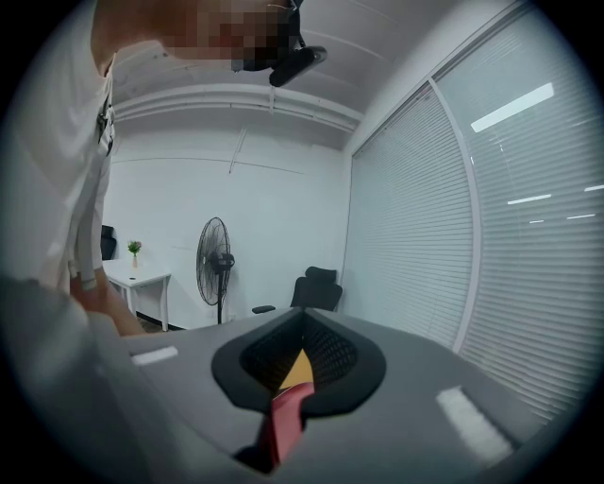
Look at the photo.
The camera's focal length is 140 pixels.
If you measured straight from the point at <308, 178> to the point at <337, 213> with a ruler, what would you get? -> approx 1.8 feet
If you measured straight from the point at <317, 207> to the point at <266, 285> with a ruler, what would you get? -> approx 3.5 feet
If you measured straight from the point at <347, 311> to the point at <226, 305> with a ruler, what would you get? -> approx 4.2 feet
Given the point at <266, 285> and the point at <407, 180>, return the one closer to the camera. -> The point at <407, 180>.
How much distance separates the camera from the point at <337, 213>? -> Close to 5.5 feet.
